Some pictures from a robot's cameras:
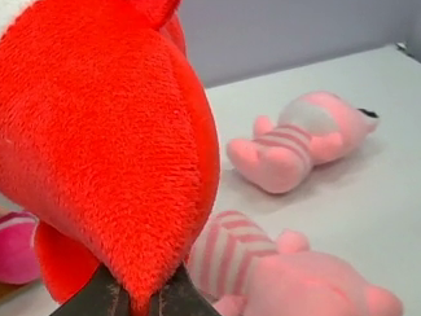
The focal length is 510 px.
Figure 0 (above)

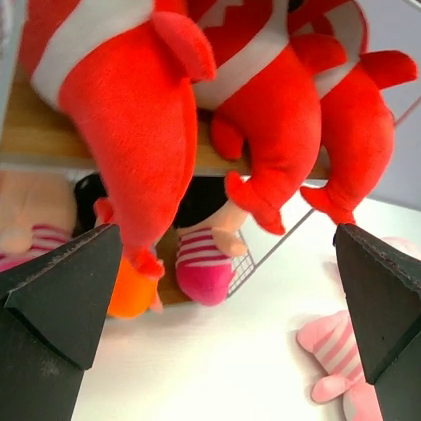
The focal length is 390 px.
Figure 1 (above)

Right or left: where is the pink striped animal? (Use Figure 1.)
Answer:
right
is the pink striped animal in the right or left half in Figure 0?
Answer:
right
